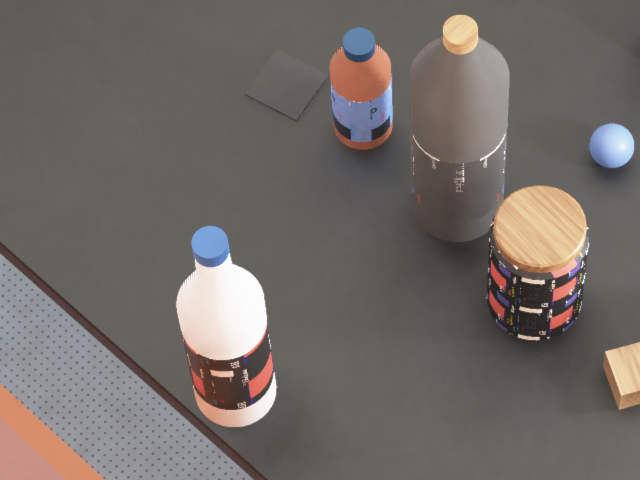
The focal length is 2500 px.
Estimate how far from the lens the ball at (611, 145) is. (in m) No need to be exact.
2.4 m
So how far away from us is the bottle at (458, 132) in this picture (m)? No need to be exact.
2.2 m
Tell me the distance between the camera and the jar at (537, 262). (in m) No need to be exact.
2.2 m
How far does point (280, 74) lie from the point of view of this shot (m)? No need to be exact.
2.5 m
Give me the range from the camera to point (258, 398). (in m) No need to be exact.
2.3 m
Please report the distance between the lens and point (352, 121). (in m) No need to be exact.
2.4 m
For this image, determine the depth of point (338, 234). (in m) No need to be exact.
2.4 m
